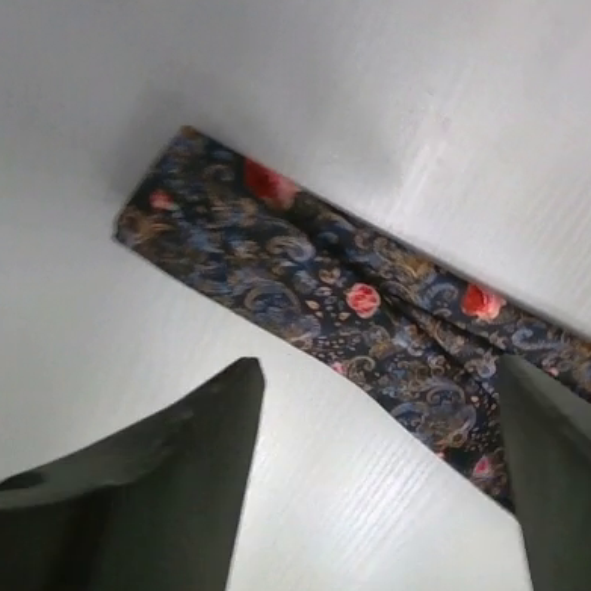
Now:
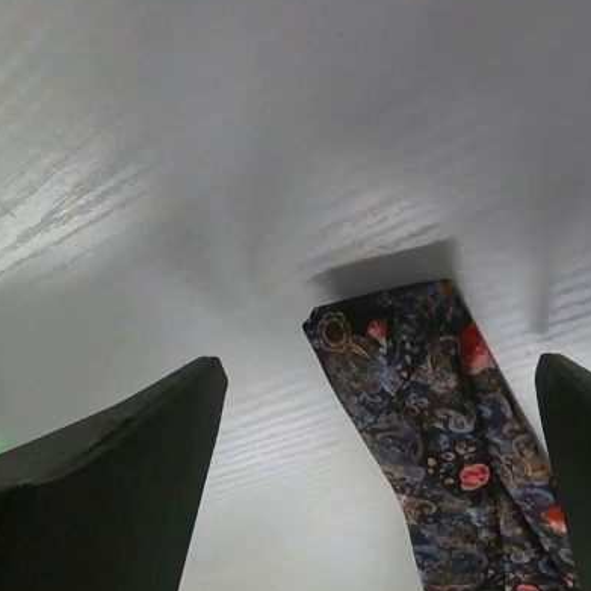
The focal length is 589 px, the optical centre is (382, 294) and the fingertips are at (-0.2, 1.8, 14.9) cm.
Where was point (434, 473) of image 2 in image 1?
[324, 315]
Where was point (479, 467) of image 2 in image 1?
[361, 288]
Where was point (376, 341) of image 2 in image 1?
[166, 210]
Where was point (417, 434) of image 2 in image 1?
[277, 282]
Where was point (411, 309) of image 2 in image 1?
[169, 164]
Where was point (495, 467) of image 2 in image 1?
[385, 288]
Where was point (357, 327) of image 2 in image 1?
[145, 208]
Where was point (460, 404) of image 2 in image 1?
[274, 225]
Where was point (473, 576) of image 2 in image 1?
[464, 412]
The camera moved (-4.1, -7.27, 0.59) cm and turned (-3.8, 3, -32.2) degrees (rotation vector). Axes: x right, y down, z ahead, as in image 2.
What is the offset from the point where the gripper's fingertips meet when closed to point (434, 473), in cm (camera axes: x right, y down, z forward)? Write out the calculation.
In image 1: (324, 315)
Lens distortion: small
Corrected for the turn = (324, 315) rotated by (3.8, -3, 32.2) degrees = (303, 235)
Disparity in y = 235 - 473 = -238 px
Pixels from centre = 235 - 294 = -59 px
Depth = (focal length · move down - pixels from centre · move ahead) / disparity = (589 · (-7.27) - (-59) · 0.59) / (-238) = (-4282.03 - (-34.81)) / (-238) = -4247.22 / (-238) = 17.8 cm
Right of the camera = (x - centre x) · depth / focal length = (434 - 382) · 17.8 / 589 = 1.6 cm
Down from the camera = (y - centre y) · depth / focal length = (473 - 294) · 17.8 / 589 = 5.4 cm
Offset = (right, down, depth) - fingertips = (1.6, 5.4, 17.8) - (-0.2, 1.8, 14.9) = (1.8, 3.6, 2.9) cm
Between the fingers? no
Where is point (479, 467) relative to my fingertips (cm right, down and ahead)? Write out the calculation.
In image 1: (361, 288)
Lens distortion: small
Corrected for the turn = (361, 288) rotated by (3.8, -3, 32.2) degrees = (349, 232)
Disparity in y = 232 - 467 = -235 px
Pixels from centre = 232 - 294 = -62 px
Depth = (focal length · move down - pixels from centre · move ahead) / disparity = (589 · (-7.27) - (-62) · 0.59) / (-235) = (-4282.03 - (-36.58)) / (-235) = -4245.45 / (-235) = 18.1 cm
Right of the camera = (x - centre x) · depth / focal length = (479 - 382) · 18.1 / 589 = 3.0 cm
Down from the camera = (y - centre y) · depth / focal length = (467 - 294) · 18.1 / 589 = 5.3 cm
Offset = (right, down, depth) - fingertips = (3.0, 5.3, 18.1) - (-0.2, 1.8, 14.9) = (3.2, 3.5, 3.2) cm
Between the fingers? no
